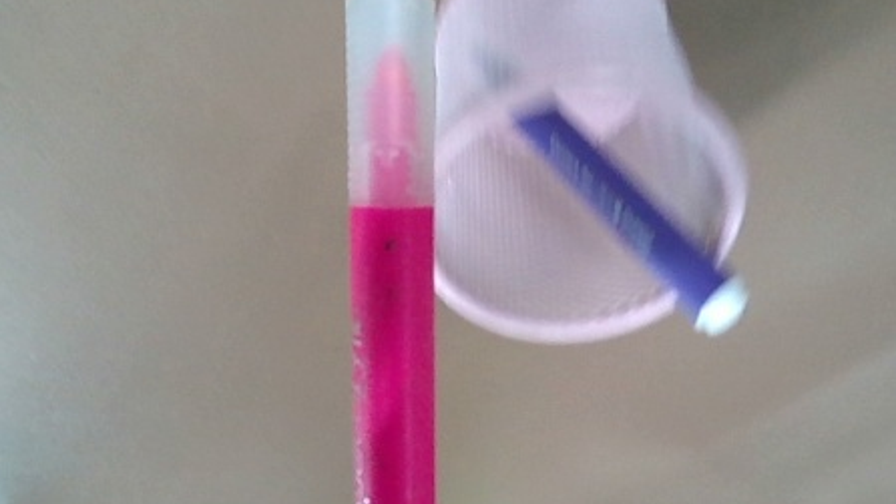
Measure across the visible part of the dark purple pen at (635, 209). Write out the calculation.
Real size ≈ 1.2 cm
Opposite edges: (613, 231), (650, 197)
Size in the image = √((650 − 613)² + (231 − 197)²) = 50 px
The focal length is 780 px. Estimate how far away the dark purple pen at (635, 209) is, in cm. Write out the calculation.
Distance from the camera = focal length × real size / size in the image = 780 × 1.2 / 50 = 18.7 cm
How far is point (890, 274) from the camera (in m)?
0.35
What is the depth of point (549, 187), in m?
0.23
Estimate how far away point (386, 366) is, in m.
0.13
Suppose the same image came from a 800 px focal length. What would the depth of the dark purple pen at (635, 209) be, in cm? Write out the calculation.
Distance from the camera = focal length × real size / size in the image = 800 × 1.2 / 50 = 19.2 cm
